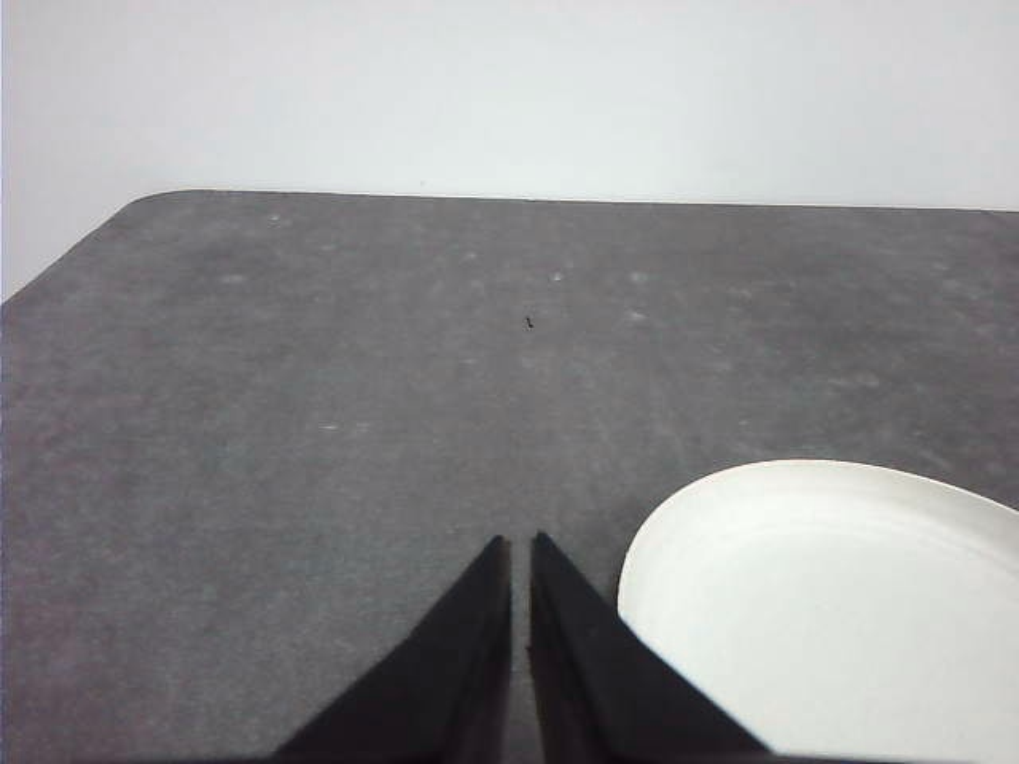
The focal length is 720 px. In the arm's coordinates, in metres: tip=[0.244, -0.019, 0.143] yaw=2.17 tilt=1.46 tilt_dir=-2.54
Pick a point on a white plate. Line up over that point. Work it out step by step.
White plate: at (830, 613)
Spot straight below the gripper: below the picture
Offset right in the picture ~ 0.122 m
Offset up in the picture ~ 0.114 m
Picture right, in the arm's axes = (cos(yaw), sin(yaw)) = (cos(2.17), sin(2.17)) = (-0.564, 0.826)
Picture up, in the arm's axes = (-sin(yaw), cos(yaw)) = (-0.826, -0.564)
Move = offset right * picture right + offset up * picture up = 0.122 * (-0.564, 0.826) + 0.114 * (-0.826, -0.564) = (-0.163, 0.036) m
Goal = tip + move = (0.244, -0.019) + (-0.163, 0.036) = (0.081, 0.017) m
Length of the move = sqrt((-0.163)**2 + 0.036**2) = 0.167 m
Lined up to begin with (within 0.02 m)? 0.167 >= 0.02, so no
